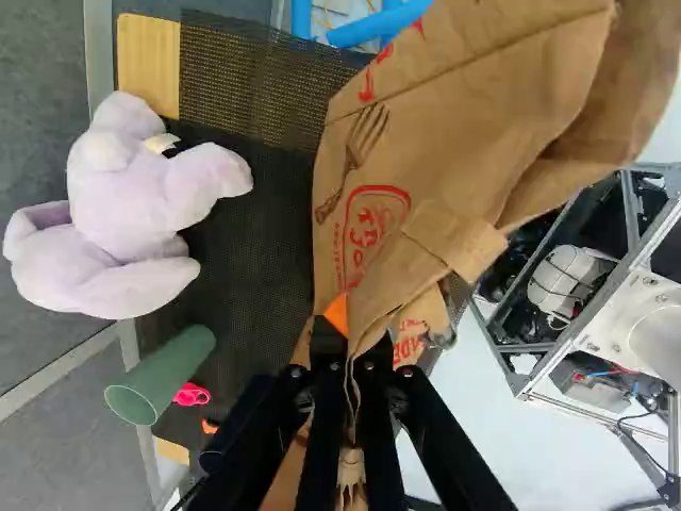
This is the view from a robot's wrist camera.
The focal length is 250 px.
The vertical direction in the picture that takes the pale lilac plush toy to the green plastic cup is down.
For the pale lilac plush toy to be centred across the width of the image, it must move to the right.
